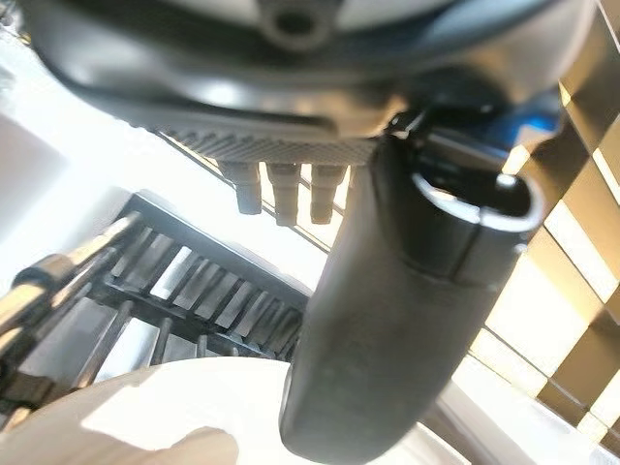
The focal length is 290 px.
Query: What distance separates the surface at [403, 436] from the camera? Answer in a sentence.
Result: I'd estimate 8.8cm.
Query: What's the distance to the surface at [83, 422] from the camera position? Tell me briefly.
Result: 9.3cm.
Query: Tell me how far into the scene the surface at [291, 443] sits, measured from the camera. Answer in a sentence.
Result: That's 9.5cm.
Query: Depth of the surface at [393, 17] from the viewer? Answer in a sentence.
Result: I'd estimate 4.4cm.
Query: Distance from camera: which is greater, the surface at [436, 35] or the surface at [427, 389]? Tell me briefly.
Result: Farther: the surface at [427, 389]
